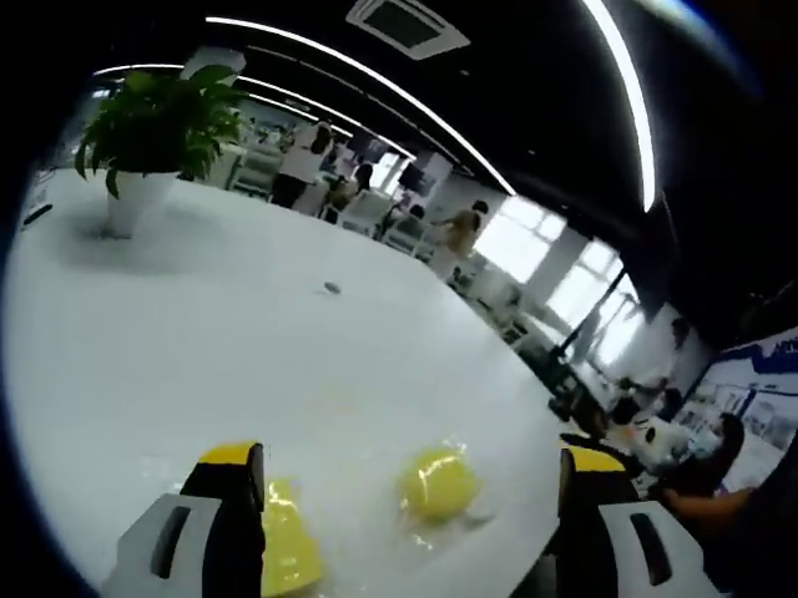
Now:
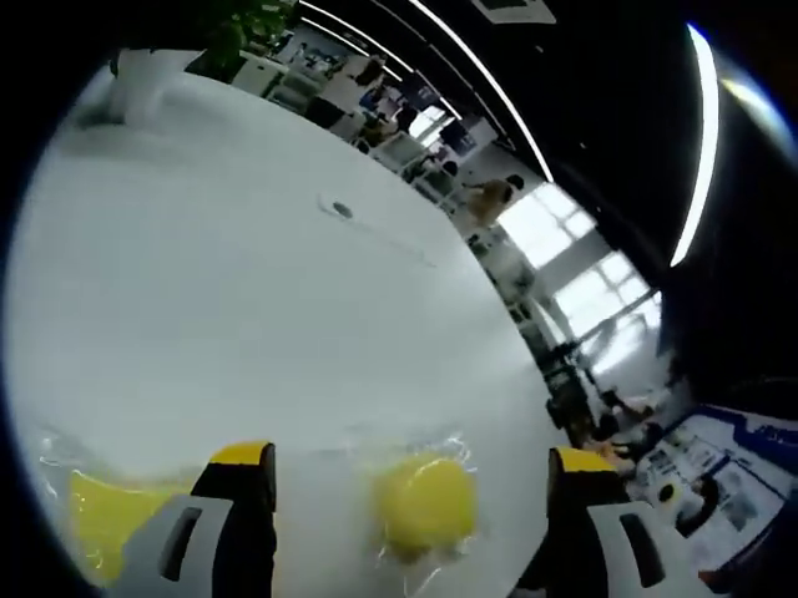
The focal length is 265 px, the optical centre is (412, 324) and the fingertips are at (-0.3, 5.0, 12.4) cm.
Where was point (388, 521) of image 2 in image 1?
[408, 505]
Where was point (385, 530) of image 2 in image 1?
[407, 511]
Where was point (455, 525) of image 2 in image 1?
[471, 501]
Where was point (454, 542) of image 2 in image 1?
[473, 515]
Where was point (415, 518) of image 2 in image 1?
[433, 499]
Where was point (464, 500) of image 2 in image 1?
[476, 483]
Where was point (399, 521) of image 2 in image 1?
[418, 503]
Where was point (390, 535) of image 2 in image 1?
[412, 514]
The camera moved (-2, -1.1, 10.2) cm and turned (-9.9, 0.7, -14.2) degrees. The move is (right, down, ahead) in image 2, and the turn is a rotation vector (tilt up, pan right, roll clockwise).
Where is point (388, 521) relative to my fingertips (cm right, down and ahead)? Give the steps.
Same point in image 1: (408, 505)
Lens distortion: too large to triangulate
Depth by eye ≈ 13.9 cm
Right of the camera ≈ -1.6 cm
Down from the camera ≈ 13.1 cm
From the fingertips = (right, down, depth) - fingertips = (-1.6, 13.1, 13.9) - (-0.3, 5.0, 12.4) = (-1.3, 8.1, 1.5) cm
Between the fingers? no
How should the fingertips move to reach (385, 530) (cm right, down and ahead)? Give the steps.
Same point in image 1: (407, 511)
Lens distortion: too large to triangulate
Depth by eye ≈ 13.8 cm
Right of the camera ≈ -1.8 cm
Down from the camera ≈ 13.9 cm
From the fingertips = (right, down, depth) - fingertips = (-1.8, 13.9, 13.8) - (-0.3, 5.0, 12.4) = (-1.5, 8.9, 1.4) cm
Between the fingers? no
